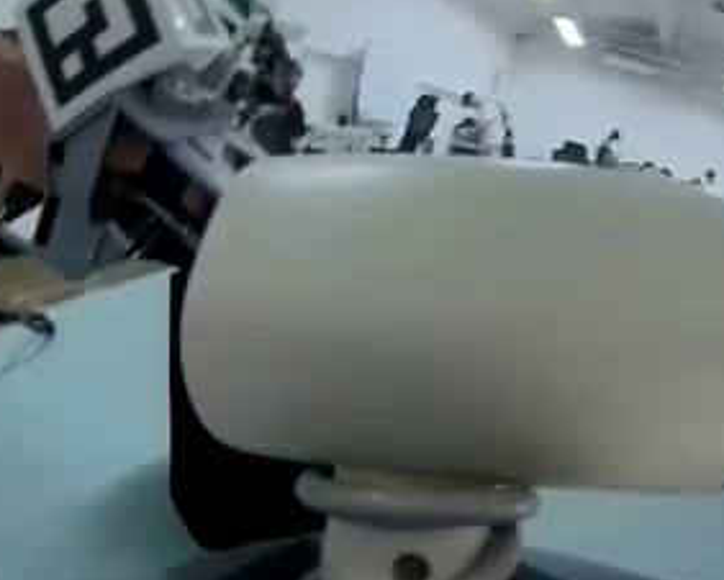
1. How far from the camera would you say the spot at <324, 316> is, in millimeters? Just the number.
79
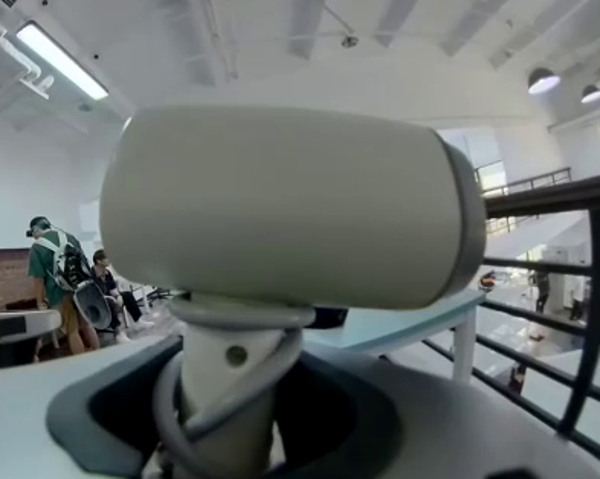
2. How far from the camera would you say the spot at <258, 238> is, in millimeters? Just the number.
74
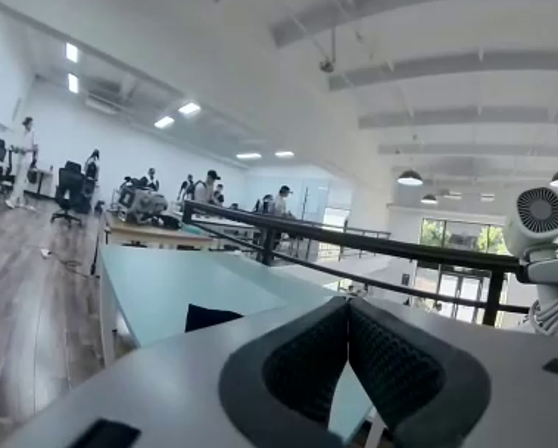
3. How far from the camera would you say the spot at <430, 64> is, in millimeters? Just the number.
2376
